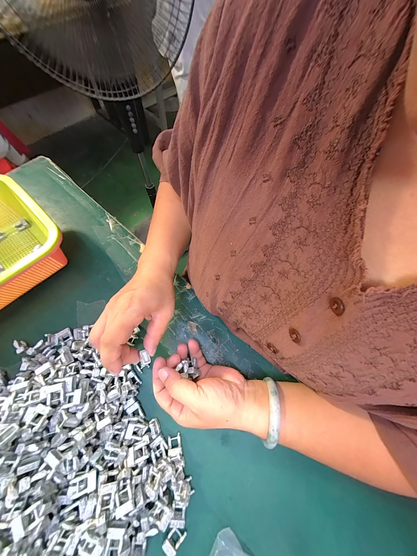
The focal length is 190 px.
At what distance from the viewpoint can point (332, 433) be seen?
192 mm

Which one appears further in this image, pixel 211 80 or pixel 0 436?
pixel 0 436

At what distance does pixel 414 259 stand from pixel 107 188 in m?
1.745

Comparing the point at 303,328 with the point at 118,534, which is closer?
the point at 303,328

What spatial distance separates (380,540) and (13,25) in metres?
1.537

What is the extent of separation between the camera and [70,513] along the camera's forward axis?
188 millimetres

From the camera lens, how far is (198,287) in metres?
0.242

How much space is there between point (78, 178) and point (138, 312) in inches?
65.33

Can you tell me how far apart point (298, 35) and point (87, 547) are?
43.8 centimetres

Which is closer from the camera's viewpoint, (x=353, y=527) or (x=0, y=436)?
(x=0, y=436)

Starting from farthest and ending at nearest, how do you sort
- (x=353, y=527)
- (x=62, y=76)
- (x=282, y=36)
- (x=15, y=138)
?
(x=15, y=138)
(x=62, y=76)
(x=353, y=527)
(x=282, y=36)

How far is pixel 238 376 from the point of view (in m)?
0.227

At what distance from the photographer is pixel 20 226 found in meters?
0.336

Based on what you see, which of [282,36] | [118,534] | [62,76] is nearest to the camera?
[282,36]

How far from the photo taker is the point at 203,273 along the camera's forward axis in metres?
0.223

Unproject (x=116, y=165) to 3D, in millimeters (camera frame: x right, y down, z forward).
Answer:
(-660, -808, 1353)

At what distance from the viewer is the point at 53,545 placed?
168 mm

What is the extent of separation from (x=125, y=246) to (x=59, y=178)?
227mm

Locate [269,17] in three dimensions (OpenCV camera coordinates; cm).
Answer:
(3.8, -16.2, 11.7)

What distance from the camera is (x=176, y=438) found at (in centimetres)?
24.0

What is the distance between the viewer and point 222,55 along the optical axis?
0.138 meters

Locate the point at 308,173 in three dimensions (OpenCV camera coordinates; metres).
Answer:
(0.072, -0.075, 0.135)

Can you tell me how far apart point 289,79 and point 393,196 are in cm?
10.3
